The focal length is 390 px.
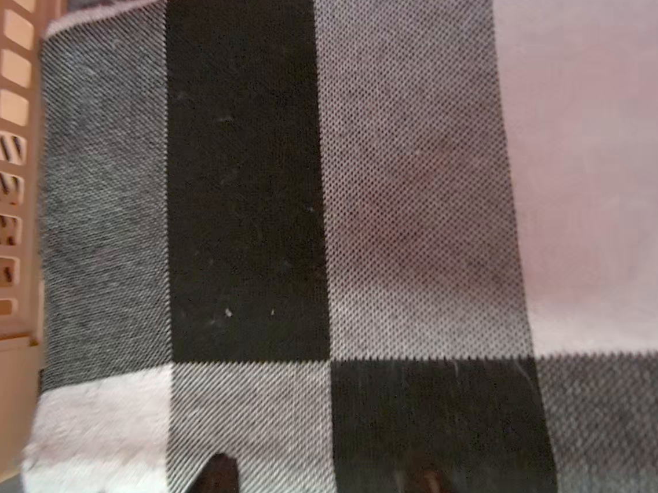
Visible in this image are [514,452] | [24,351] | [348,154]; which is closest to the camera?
[514,452]

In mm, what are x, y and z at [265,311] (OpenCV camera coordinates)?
(-28, 27, 170)

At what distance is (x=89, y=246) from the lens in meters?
0.20

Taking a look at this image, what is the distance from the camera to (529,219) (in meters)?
0.15

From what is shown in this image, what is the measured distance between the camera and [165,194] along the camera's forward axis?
0.19 meters

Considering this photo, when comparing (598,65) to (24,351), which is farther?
(24,351)

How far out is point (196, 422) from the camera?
0.17 m

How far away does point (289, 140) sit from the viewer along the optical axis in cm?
17.6

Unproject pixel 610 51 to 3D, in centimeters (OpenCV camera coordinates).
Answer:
(10.7, -6.9, 15.4)

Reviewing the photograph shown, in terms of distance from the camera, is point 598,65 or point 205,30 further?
point 205,30

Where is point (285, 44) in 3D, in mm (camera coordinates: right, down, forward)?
(-20, -86, 179)

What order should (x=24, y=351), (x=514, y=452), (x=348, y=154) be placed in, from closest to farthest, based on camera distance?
(x=514, y=452)
(x=348, y=154)
(x=24, y=351)

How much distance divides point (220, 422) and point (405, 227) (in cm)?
11.1

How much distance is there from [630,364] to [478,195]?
0.252ft

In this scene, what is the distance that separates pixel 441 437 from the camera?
14.8 cm

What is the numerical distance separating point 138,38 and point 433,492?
0.721 ft

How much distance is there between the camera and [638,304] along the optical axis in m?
0.14

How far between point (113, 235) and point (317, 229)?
106 millimetres

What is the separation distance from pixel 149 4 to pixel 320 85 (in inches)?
3.99

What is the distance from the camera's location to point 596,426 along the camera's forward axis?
0.14 meters

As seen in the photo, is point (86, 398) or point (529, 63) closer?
point (529, 63)

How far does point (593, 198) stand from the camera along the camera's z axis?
15.1cm

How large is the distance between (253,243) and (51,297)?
0.12m
